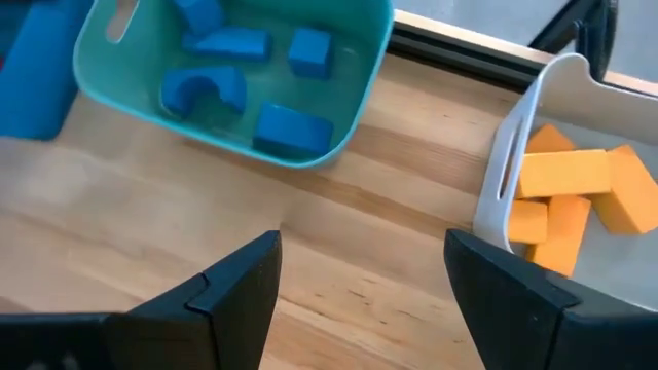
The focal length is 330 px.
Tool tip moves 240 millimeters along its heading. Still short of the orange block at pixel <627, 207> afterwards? Nope
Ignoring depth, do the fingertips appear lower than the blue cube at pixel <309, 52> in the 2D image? Yep
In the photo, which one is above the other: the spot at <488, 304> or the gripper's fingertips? The gripper's fingertips
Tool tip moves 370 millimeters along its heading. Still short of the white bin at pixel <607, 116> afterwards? Nope
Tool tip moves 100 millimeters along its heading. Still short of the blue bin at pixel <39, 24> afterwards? Yep
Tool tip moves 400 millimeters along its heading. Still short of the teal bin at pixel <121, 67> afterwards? Nope
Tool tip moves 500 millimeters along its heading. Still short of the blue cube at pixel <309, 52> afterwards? Nope
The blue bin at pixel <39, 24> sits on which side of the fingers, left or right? left
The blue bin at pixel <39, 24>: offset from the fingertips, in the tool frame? 245 millimeters left, 84 millimeters up, 194 millimeters forward
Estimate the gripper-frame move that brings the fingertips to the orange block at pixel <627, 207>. 199 millimeters right, 41 millimeters down, 121 millimeters forward
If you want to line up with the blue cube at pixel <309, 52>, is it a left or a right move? left
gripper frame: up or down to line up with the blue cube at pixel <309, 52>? Up
